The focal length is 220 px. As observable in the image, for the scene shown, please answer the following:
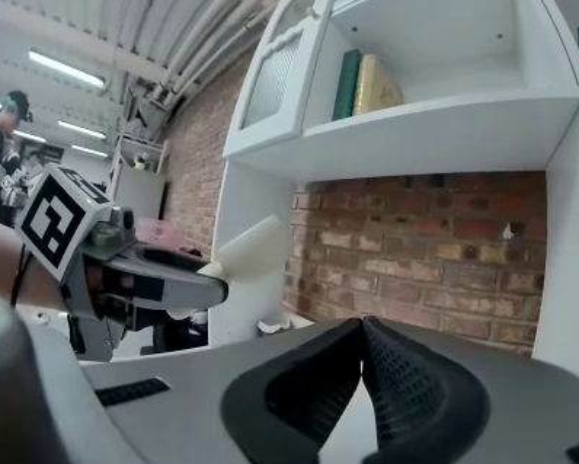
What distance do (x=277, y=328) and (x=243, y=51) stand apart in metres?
2.252

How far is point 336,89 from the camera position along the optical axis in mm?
428

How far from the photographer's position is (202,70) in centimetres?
205.4

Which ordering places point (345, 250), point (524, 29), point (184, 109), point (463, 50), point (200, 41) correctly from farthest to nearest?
point (184, 109) > point (200, 41) > point (345, 250) > point (463, 50) > point (524, 29)

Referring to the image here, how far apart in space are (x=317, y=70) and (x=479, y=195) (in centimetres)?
47.1

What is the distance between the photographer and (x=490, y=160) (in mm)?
269

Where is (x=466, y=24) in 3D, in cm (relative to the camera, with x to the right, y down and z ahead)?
(34.4, -45.7, 24.6)

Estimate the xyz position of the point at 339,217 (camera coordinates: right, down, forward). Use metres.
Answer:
(0.160, -0.046, 0.699)

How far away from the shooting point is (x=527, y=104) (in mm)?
120

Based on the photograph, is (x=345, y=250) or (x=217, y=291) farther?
(x=345, y=250)

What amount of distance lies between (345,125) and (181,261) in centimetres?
28.9

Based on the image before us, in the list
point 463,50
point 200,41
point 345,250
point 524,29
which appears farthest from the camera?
point 200,41

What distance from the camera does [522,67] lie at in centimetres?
20.8

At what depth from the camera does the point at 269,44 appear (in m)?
0.540

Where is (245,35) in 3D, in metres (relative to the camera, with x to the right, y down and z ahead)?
(-0.500, -1.630, 1.533)

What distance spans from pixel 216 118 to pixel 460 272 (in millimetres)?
2025

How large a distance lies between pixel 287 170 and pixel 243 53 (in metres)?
1.877

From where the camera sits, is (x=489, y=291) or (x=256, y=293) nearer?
(x=489, y=291)

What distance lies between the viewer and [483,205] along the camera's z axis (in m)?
0.374

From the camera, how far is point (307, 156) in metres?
0.473

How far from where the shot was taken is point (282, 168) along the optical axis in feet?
2.004

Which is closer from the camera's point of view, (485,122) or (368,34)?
(485,122)

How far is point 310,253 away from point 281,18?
0.823m
